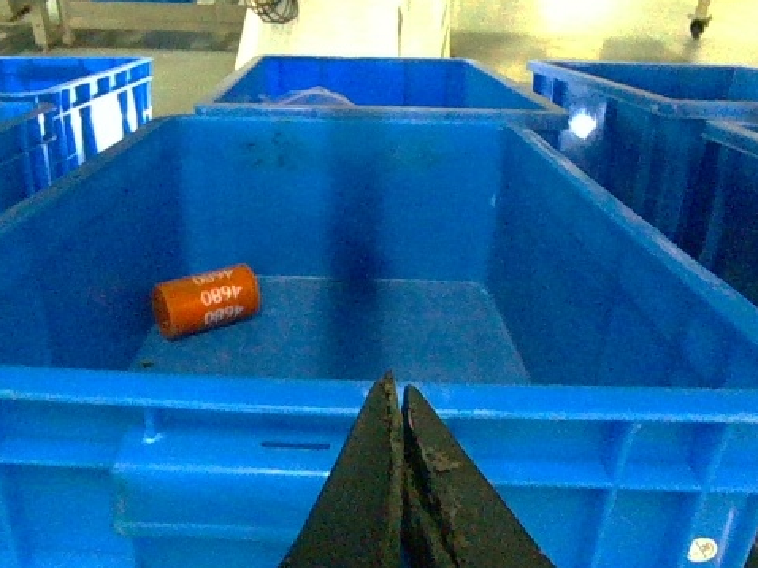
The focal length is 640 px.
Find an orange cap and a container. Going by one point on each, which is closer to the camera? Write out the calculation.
Orange cap: at (222, 297), depth ≈ 51.9 cm
Container: at (638, 115), depth ≈ 66.8 cm
Depths: 51.9 < 66.8
Closer to the camera: orange cap
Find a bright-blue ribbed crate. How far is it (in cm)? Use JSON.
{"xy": [57, 457], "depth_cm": 19.2}
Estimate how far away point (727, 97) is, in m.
1.006
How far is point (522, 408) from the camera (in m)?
0.174
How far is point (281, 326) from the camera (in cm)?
54.8
